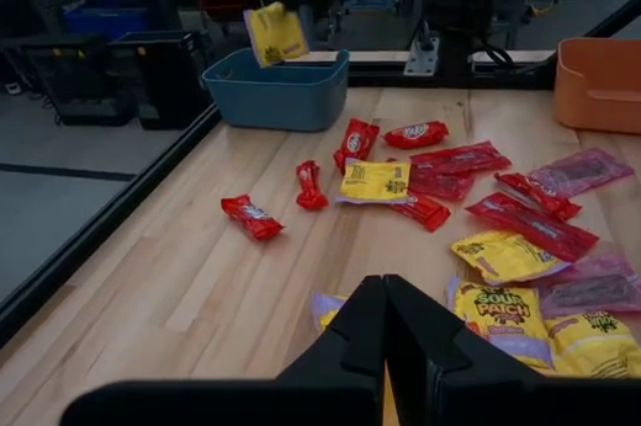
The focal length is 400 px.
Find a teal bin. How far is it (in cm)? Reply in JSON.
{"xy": [285, 97], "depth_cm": 54.0}
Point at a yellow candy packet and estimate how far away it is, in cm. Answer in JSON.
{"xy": [280, 44], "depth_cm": 56.3}
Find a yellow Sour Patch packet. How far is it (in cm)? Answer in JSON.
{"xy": [376, 180], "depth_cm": 45.9}
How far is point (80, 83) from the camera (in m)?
2.453
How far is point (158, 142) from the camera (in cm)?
237.2
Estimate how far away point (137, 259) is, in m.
0.412
